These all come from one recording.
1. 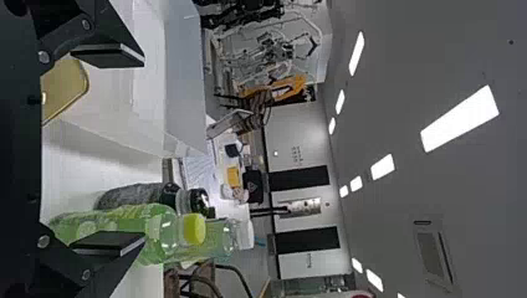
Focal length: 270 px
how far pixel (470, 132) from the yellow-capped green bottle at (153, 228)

Around 2951 millimeters

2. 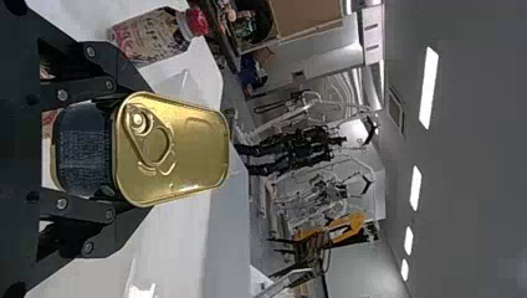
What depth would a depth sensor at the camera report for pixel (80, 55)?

Around 106 millimeters

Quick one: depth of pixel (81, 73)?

Around 113 millimeters

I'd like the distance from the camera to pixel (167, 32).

Around 373 millimeters

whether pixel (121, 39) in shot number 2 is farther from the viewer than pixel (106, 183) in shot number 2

Yes

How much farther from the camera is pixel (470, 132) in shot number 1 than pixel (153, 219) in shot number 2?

2046 millimeters

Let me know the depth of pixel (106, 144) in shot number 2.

Around 113 millimeters

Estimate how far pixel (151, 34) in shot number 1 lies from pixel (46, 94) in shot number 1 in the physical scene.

Around 363 millimeters

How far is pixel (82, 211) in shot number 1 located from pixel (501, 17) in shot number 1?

Around 2822 millimeters

